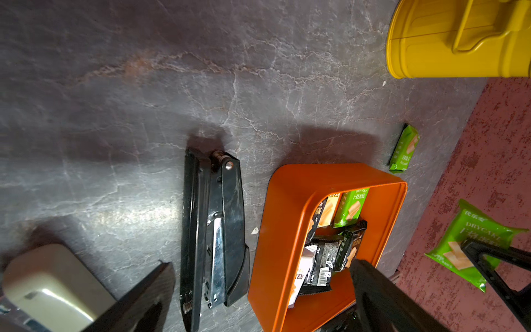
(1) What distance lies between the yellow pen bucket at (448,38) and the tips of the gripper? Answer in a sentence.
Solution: The yellow pen bucket is located 0.251 meters from the end effector's fingertips.
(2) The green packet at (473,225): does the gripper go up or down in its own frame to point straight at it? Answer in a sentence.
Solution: In the gripper's frame, pointing straight at the green packet at (473,225) requires the gripper to move down.
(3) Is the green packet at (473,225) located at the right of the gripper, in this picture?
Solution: Yes
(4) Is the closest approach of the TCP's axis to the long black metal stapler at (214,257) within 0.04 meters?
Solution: No
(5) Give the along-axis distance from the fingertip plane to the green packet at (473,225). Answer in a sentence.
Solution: Only counting the approach direction, the green packet at (473,225) is forward of the fingertip plane by 0.090 meters.
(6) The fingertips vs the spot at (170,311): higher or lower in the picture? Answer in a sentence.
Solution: The fingertips are higher in the picture.
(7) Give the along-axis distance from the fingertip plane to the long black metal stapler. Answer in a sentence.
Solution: Measured along the approach axis, the fingertips are short of the long black metal stapler by 0.044 meters.
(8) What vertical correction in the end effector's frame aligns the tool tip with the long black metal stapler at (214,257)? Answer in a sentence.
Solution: The TCP, moving up or down in the tool frame to center on the long black metal stapler at (214,257), needs to go 0.048 meters down.
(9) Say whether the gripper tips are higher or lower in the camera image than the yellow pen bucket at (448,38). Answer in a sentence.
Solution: In the camera image, the gripper tips appear lower than the yellow pen bucket at (448,38).
